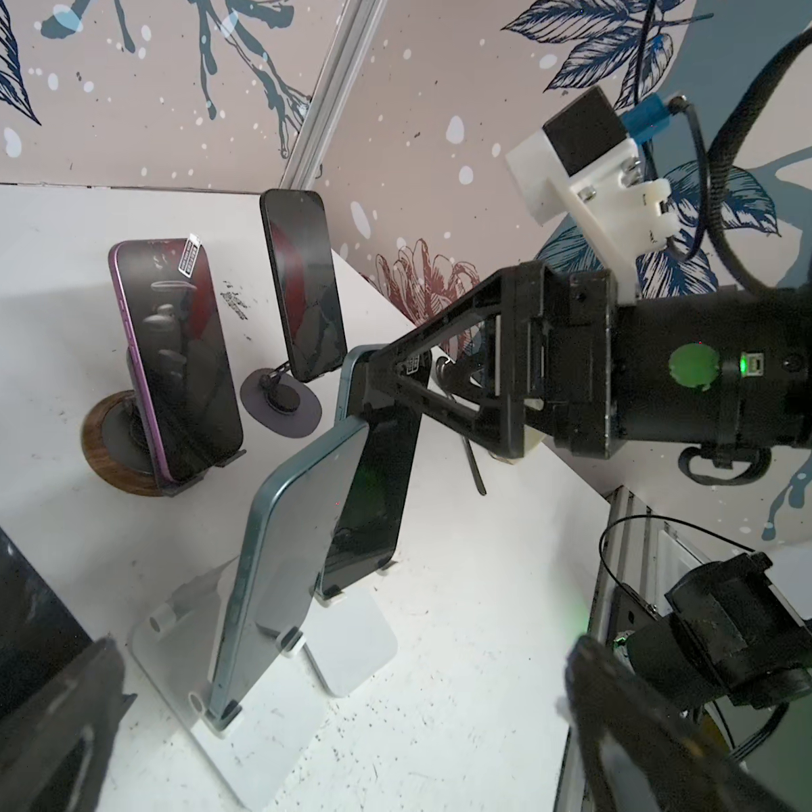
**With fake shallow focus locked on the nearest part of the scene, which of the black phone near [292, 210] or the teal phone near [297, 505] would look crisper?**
the teal phone

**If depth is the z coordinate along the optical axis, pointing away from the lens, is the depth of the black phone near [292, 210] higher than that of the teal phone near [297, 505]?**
yes

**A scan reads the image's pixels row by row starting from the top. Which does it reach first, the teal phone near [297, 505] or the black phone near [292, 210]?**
the black phone

